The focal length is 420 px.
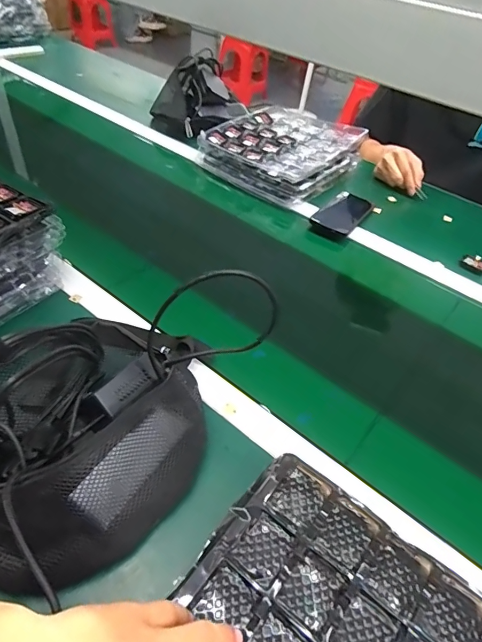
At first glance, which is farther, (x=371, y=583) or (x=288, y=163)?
(x=288, y=163)

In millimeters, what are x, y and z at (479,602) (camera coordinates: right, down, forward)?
(195, 231, 350)

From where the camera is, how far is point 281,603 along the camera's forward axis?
1.116 ft

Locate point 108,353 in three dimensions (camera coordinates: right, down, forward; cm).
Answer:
(-15.7, 3.8, 49.9)

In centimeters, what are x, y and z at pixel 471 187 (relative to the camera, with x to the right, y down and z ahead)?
(56.5, -33.0, 105.0)

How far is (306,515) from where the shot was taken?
388 millimetres

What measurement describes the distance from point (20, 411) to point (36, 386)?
0.04 metres

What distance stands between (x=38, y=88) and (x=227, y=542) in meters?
1.50

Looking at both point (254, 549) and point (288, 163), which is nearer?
point (254, 549)

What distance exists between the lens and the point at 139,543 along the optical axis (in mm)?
394

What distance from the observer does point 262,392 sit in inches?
21.36

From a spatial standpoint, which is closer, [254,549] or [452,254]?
[254,549]

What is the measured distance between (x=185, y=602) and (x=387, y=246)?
653 millimetres

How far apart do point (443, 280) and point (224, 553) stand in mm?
585

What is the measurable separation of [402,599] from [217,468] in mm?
207

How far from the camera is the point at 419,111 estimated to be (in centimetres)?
99.9

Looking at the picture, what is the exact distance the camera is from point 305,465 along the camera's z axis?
415 mm

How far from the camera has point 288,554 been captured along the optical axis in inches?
14.36

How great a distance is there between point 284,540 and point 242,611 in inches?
2.53

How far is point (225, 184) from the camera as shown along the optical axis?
2.910 feet

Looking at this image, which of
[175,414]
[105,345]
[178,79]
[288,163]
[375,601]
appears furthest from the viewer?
[178,79]

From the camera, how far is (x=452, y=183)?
1.06m

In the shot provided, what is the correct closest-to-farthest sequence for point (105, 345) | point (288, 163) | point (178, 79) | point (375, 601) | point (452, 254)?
1. point (375, 601)
2. point (105, 345)
3. point (452, 254)
4. point (288, 163)
5. point (178, 79)
